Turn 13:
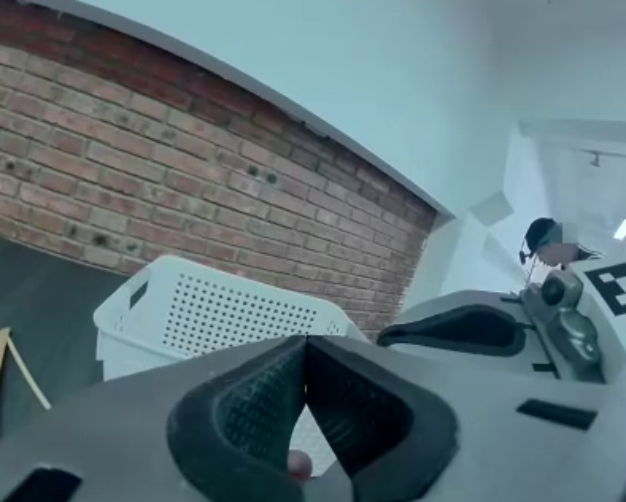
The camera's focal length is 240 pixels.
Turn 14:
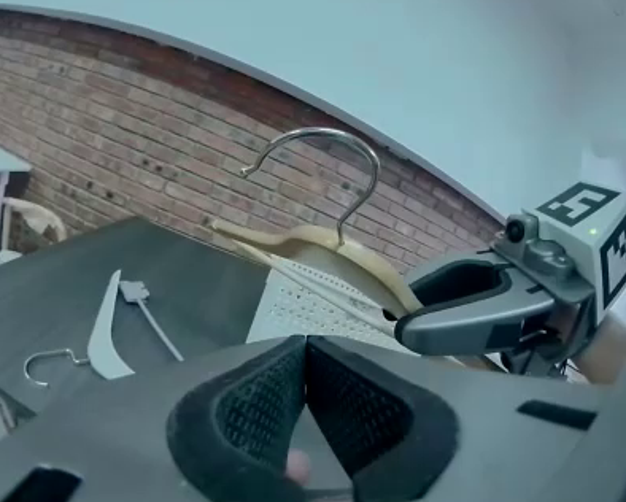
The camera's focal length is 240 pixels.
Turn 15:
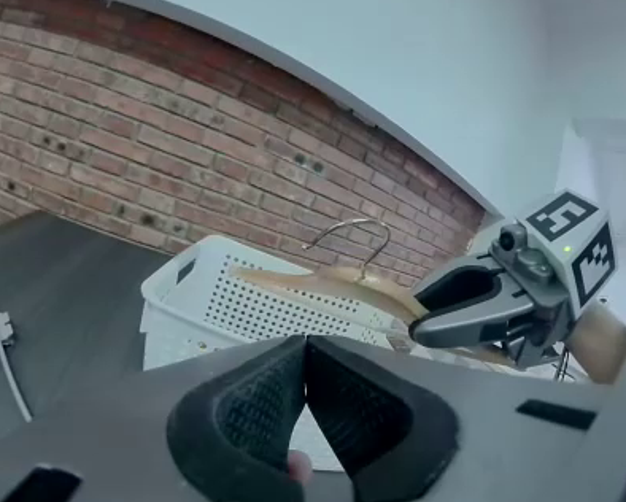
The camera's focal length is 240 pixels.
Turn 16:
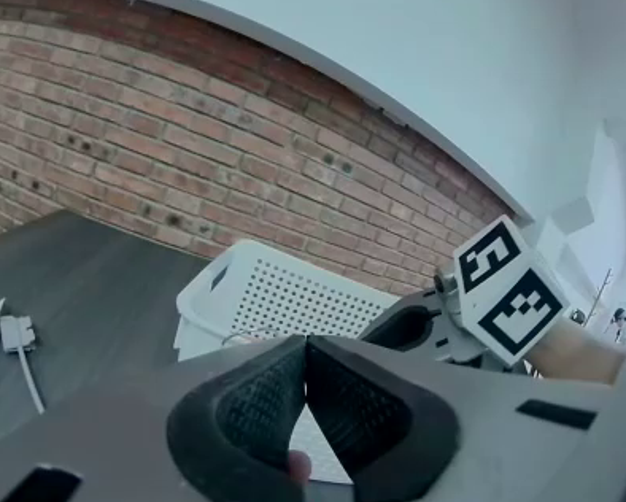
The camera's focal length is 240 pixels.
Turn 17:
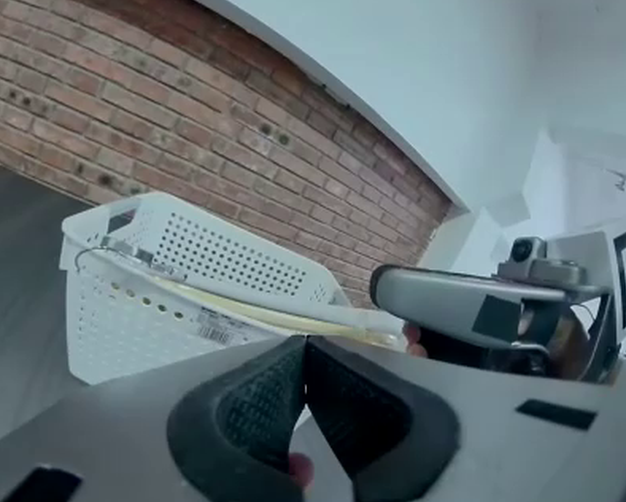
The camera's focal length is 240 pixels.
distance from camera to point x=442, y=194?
About 1246 millimeters.
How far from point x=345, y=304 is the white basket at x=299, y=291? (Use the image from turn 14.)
Just about 81 millimeters.
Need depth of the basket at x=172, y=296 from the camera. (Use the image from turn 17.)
Approximately 185 millimeters.
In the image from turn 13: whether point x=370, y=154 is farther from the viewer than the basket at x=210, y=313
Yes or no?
Yes.
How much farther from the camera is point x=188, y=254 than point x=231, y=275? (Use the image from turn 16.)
Point x=188, y=254 is 322 millimeters farther back.
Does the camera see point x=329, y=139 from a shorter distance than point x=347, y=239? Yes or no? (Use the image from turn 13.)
Yes.
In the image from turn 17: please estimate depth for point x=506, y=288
103 millimeters, roughly.
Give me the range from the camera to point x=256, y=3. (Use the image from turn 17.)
Looks like 412 millimeters.
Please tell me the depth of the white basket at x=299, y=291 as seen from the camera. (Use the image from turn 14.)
The depth is 411 millimeters.
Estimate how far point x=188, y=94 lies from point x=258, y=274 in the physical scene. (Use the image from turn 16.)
~558 millimeters
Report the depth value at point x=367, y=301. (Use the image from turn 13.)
I'd say 1271 millimeters.
